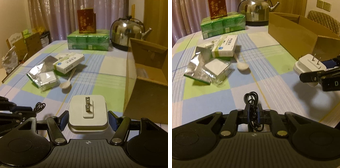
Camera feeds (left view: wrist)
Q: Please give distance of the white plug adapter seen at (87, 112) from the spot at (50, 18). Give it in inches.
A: I'd say 72.0 inches.
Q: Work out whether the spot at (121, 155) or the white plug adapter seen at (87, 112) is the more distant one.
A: the white plug adapter seen at (87, 112)
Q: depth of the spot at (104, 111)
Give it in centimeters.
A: It's 12.1 centimeters away.
